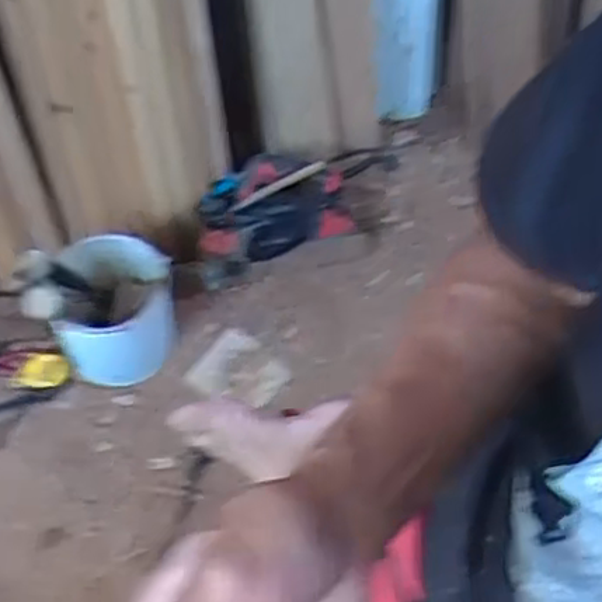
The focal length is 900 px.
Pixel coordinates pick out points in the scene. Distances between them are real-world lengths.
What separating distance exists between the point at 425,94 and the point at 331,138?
0.692 feet

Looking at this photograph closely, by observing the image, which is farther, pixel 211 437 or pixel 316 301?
pixel 316 301

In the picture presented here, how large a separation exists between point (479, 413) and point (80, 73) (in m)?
1.046

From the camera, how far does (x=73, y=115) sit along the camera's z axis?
4.507 ft

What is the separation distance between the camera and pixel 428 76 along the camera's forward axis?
5.737 feet

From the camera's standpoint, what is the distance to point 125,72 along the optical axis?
1367mm

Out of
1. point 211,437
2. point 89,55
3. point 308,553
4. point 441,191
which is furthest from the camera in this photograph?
point 441,191

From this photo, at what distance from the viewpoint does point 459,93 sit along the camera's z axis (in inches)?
69.61

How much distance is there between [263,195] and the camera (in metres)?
1.486

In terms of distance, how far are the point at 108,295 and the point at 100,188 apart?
0.206m

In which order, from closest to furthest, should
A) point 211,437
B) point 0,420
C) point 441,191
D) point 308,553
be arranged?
point 308,553
point 211,437
point 0,420
point 441,191

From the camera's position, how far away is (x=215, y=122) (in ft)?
5.092

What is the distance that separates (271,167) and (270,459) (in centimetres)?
82.6

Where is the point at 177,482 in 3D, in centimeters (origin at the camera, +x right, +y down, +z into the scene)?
(-19.3, 28.2, 138.8)

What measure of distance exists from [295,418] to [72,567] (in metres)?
0.735

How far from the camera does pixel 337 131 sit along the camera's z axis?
173.1cm

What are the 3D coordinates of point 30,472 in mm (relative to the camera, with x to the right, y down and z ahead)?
(-426, 269, 1390)

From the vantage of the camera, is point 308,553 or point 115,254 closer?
point 308,553

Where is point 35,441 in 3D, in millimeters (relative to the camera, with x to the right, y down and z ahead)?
(-423, 224, 1412)

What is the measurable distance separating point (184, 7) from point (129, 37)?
93mm

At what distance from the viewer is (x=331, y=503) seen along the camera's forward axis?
1.275 feet

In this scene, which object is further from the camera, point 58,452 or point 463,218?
point 463,218

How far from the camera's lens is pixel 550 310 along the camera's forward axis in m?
0.480
